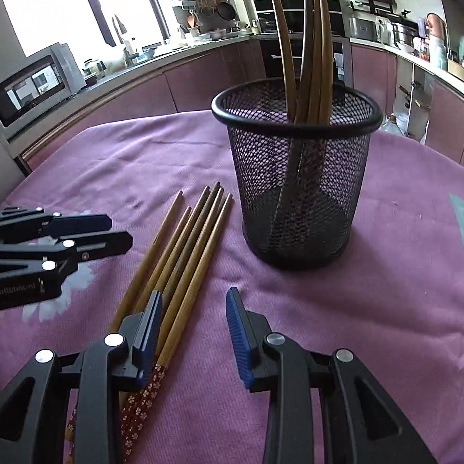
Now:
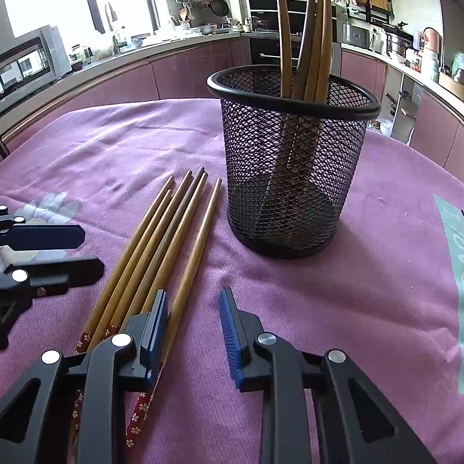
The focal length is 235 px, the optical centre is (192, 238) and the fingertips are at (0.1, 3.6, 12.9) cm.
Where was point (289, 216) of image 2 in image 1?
[300, 229]
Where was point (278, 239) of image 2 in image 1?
[291, 251]
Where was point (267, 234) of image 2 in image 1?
[280, 246]
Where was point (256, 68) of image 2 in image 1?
[260, 83]
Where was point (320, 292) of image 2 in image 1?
[332, 303]
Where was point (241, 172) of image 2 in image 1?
[251, 192]
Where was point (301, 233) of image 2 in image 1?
[313, 244]
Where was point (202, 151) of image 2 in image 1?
[218, 165]
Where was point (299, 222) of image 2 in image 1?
[311, 233]
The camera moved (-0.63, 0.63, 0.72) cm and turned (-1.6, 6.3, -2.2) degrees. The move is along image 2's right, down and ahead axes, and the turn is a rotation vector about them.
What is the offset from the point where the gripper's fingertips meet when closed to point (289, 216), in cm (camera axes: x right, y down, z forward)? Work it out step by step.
In image 1: (300, 229)
Lens distortion: small
With the camera's turn undone = (300, 229) rotated by (1.6, -6.3, 2.2) degrees = (271, 226)
Disparity in x = 271 - 289 = -18 px
Pixels from centre = 271 - 192 = 79 px
Depth = (focal length * move right - pixels from centre * move ahead) / disparity = (235 * (-0.63) - 79 * 0.72) / (-18) = (-148.05 - 56.88) / (-18) = -204.93 / (-18) = 11.4 cm
Right of the camera: about 5.0 cm
Down from the camera: about -1.1 cm
From the fingertips = (right, down, depth) - fingertips = (5.0, -1.1, 11.4) - (0.1, 3.6, 12.9) = (4.9, -4.7, -1.5) cm
Between the fingers? no
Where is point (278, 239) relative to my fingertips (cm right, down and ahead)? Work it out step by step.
In image 1: (291, 251)
Lens distortion: too large to triangulate
Depth by eye: about 12.9 cm
Right of the camera: about 5.0 cm
Down from the camera: about 0.1 cm
From the fingertips = (right, down, depth) - fingertips = (5.0, 0.1, 12.9) - (0.1, 3.6, 12.9) = (4.9, -3.5, 0.0) cm
Between the fingers? no
